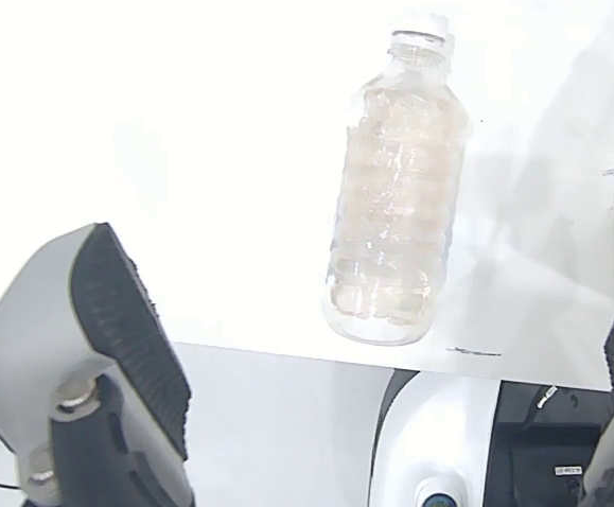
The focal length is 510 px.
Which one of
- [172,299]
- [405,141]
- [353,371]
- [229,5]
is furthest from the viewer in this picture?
[353,371]

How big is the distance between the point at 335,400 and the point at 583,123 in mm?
865

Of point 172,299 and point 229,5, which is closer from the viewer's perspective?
point 229,5

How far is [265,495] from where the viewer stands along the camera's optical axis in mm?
1127

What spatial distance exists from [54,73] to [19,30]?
0.04 metres

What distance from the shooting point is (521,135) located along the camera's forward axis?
0.29 metres

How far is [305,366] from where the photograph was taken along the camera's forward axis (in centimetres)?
105.1

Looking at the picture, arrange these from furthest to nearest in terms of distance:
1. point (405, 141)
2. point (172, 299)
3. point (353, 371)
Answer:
point (353, 371), point (172, 299), point (405, 141)

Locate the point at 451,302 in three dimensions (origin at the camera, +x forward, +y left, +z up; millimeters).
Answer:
(327, -95, -33)

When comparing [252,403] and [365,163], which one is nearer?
[365,163]

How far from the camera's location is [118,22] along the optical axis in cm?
32.7

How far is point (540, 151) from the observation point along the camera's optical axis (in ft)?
0.96

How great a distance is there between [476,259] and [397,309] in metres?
0.07

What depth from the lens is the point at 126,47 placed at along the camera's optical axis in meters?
0.33

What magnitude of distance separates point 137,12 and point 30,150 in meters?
0.12

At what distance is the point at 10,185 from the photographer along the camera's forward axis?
0.37 metres

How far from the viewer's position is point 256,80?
0.32 m

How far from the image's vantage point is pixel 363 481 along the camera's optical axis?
107.8 centimetres

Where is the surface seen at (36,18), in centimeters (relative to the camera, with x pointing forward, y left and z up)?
(33.7, 17.2, 14.9)

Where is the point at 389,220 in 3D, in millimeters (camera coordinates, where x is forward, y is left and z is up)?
(274, -45, 18)

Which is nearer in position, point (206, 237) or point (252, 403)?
point (206, 237)

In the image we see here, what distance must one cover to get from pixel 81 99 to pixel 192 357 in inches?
32.23

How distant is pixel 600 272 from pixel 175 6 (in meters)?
0.32
